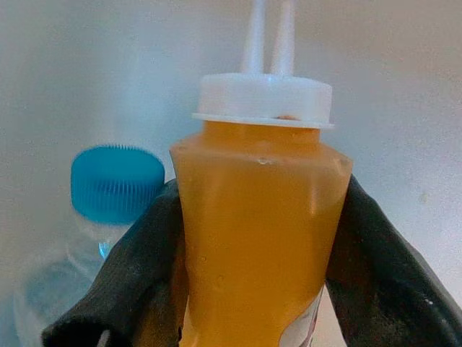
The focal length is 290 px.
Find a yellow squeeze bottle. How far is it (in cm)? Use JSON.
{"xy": [262, 186], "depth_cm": 6.0}
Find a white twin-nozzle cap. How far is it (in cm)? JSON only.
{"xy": [250, 97], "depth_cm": 6.3}
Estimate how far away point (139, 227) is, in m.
0.06
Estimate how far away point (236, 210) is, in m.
0.06
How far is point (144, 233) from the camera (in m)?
0.06
